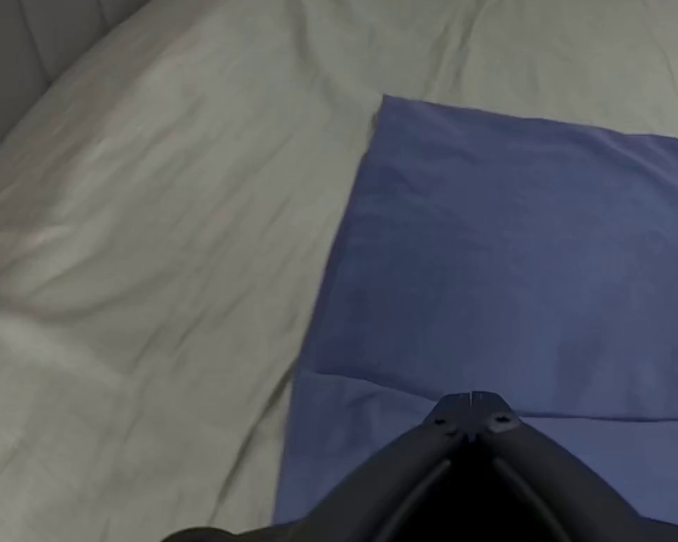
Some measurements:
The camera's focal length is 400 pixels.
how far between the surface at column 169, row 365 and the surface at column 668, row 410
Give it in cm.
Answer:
29 cm
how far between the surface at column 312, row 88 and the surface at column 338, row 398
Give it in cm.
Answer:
28 cm
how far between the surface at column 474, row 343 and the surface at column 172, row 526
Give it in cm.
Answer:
20 cm
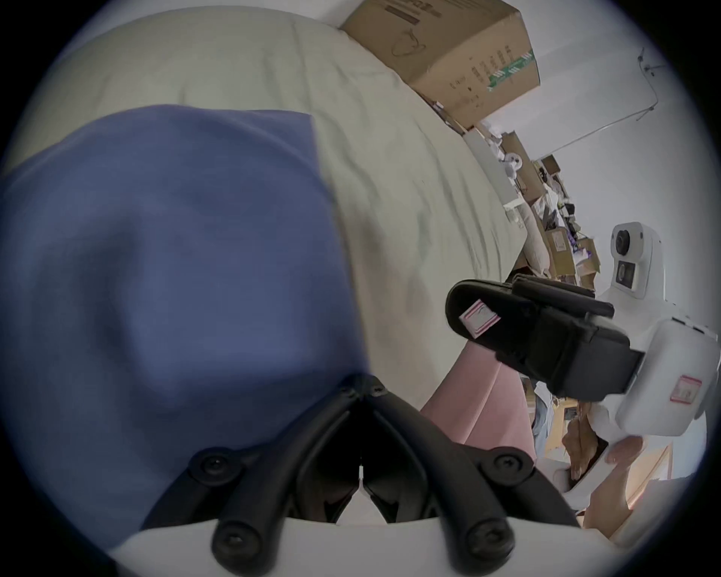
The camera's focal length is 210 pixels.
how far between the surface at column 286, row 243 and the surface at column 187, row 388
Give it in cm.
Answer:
9 cm
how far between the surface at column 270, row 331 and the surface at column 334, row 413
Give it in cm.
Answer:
5 cm
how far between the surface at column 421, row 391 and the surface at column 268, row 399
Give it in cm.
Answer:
11 cm
